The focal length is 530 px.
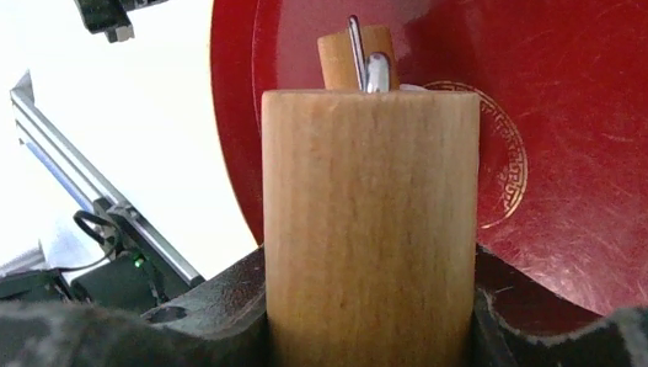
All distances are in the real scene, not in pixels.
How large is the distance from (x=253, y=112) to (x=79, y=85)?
0.27 meters

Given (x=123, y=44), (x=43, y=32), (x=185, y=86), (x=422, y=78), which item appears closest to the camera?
(x=422, y=78)

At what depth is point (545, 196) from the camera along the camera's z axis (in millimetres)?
210

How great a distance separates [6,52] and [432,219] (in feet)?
2.25

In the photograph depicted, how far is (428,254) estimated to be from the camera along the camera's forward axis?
7.8 centimetres

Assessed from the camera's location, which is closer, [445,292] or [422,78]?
[445,292]

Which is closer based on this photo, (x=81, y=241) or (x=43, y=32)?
(x=43, y=32)

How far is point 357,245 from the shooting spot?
0.252ft

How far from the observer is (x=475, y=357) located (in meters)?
0.08

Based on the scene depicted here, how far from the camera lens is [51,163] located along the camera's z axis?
2.125ft

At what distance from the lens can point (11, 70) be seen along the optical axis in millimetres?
647

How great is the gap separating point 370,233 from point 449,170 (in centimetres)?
1.5

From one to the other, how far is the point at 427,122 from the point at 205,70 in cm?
30.3

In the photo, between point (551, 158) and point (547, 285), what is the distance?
0.424 ft

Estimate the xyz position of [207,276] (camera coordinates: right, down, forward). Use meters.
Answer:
(-0.020, 0.016, 0.095)

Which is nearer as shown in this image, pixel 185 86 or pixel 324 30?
pixel 324 30

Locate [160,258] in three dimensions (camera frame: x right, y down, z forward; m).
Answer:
(-0.146, 0.067, 0.499)

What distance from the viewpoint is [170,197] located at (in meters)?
0.46

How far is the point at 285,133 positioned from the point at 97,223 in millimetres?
486

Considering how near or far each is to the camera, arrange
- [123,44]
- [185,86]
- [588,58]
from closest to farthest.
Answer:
[588,58]
[185,86]
[123,44]

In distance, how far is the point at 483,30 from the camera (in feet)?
0.67

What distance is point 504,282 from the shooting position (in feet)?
0.30

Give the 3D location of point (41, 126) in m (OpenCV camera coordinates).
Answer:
(-0.317, -0.066, 0.624)
